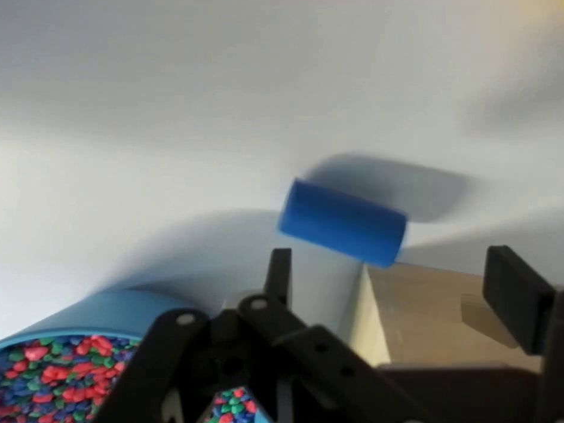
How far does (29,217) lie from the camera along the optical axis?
0.249 m

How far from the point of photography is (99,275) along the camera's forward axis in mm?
270

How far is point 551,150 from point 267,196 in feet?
0.520

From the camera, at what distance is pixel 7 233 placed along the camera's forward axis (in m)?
0.255

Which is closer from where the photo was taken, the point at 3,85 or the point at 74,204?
the point at 3,85

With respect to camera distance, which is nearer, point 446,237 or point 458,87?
point 458,87

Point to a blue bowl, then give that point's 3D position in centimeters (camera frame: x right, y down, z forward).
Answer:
(111, 313), at (-8.6, 5.2, 22.8)

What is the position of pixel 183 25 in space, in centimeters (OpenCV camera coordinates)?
(-4.4, -8.4, 20.1)

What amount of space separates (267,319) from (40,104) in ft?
0.569

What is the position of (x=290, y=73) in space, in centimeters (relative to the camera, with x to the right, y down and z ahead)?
(0.4, -6.6, 21.1)

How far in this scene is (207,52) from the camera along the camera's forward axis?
0.206m

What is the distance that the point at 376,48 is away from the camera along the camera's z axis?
0.205 metres

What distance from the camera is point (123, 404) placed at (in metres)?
0.086

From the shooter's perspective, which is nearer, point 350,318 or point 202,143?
point 202,143

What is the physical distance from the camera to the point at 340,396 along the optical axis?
7.9 cm

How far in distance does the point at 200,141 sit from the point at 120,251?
0.086m

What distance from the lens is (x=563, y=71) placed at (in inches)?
8.29

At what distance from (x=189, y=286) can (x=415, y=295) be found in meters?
0.137
